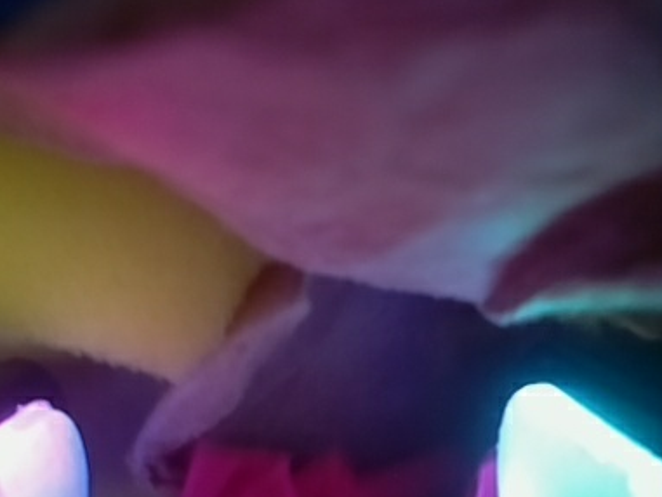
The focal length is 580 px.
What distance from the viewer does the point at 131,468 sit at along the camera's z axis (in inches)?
3.00

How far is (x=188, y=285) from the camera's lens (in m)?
0.072

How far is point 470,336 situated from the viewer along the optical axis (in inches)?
3.06

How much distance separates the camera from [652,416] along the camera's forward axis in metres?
0.053

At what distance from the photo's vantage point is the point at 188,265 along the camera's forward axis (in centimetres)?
7.2
